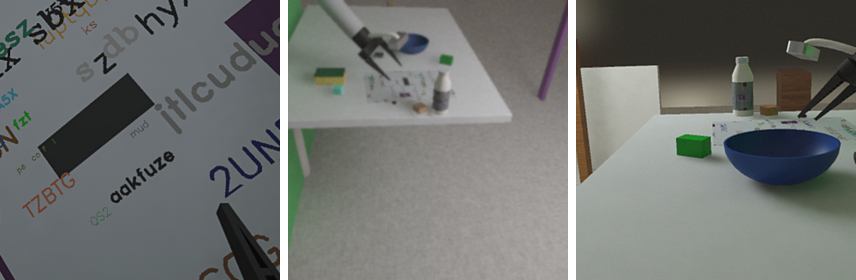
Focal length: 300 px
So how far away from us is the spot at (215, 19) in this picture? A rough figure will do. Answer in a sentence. The camera sees the spot at (215, 19) at a depth of 6 inches.
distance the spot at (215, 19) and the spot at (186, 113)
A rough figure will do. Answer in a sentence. The distance from the spot at (215, 19) to the spot at (186, 113) is 2 inches.
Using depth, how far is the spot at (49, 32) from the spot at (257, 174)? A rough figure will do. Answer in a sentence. In the real scene, the spot at (49, 32) and the spot at (257, 174) are separated by 5 inches, point to point.
